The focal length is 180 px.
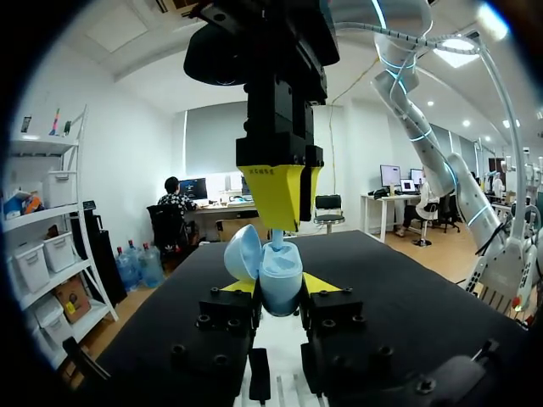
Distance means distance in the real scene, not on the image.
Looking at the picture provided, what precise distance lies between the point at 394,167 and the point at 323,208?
5.365ft

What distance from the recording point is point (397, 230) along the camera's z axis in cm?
255.0

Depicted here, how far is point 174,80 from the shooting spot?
1.620 meters

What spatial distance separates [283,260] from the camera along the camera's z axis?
0.330 ft

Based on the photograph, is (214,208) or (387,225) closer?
(214,208)

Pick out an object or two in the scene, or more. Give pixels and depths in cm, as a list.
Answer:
- pale blue earbud case [280,271]: 9.5 cm

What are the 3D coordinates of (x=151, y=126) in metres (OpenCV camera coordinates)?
(-2.022, -1.263, 2.060)

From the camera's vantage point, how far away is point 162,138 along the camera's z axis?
2405 mm

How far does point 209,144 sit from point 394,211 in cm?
343.1

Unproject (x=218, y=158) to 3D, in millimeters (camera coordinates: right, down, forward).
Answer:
(-1021, -797, 2766)

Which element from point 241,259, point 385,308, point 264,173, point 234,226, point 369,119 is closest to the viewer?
point 264,173

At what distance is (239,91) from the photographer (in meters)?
2.333

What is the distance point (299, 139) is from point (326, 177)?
297.5 centimetres

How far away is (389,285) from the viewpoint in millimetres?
304

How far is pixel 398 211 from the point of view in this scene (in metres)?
2.751

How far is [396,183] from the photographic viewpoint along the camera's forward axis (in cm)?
249.2

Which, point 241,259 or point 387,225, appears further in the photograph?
point 387,225

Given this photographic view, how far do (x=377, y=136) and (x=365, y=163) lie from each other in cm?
61.3
